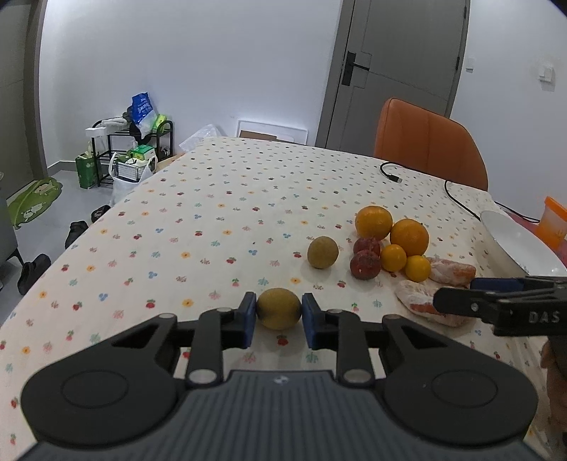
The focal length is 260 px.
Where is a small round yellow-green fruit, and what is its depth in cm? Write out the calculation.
Location: (278, 307)
Opposite edges: (276, 288), (281, 330)
Size in pixels = sqrt((281 - 276)**2 + (330 - 288)**2) = 42 px
Physical size ~ 2.5 cm
Distance = focal length * physical size / size in pixels = 260 * 2.5 / 42 = 15.5 cm
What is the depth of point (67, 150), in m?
1.77
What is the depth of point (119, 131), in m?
1.52
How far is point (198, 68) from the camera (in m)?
1.44
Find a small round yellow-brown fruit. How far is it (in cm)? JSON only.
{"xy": [418, 268], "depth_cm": 21.1}
